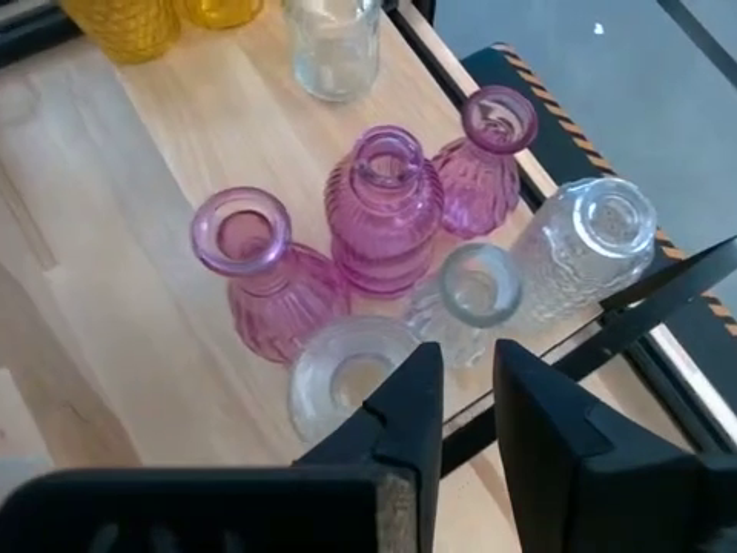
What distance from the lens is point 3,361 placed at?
358mm

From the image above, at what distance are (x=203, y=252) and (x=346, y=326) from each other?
73mm

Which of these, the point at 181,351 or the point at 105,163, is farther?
the point at 105,163

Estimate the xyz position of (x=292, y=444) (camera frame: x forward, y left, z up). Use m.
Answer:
(0.342, 0.050, -0.113)

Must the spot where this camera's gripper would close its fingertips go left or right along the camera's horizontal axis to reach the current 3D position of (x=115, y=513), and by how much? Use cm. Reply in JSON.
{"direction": "left", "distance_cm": 4.0}

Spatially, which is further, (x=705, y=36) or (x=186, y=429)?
(x=705, y=36)

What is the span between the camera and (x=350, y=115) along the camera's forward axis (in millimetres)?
362

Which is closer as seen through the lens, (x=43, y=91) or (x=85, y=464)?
(x=85, y=464)

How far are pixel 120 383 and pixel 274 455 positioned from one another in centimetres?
11.5

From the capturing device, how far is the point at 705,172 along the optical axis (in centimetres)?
135.5

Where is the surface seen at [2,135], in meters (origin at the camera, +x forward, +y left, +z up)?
(0.406, 0.276, 0.107)

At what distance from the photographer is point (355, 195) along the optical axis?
0.754 feet

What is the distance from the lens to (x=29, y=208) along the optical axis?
0.39 m

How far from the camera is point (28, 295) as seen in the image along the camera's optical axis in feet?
1.22

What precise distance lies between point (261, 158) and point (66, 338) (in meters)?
0.18

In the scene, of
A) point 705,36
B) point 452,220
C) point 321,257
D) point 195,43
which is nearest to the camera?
point 321,257

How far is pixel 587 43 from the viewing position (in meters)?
1.48

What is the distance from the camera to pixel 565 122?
137.7 centimetres

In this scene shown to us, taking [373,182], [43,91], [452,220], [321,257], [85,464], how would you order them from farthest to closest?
[43,91] → [85,464] → [452,220] → [321,257] → [373,182]

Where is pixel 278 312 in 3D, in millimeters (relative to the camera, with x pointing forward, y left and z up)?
(252, 44, -18)

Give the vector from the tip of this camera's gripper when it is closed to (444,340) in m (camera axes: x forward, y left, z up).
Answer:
(0.133, -0.015, -0.012)

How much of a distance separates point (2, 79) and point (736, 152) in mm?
1698

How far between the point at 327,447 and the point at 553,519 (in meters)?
0.03

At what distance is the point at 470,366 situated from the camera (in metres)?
0.31

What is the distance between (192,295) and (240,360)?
59mm

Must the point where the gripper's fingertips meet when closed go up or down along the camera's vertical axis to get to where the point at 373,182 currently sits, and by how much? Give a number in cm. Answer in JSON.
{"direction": "up", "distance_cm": 6.0}

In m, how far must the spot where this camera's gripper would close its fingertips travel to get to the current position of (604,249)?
0.12
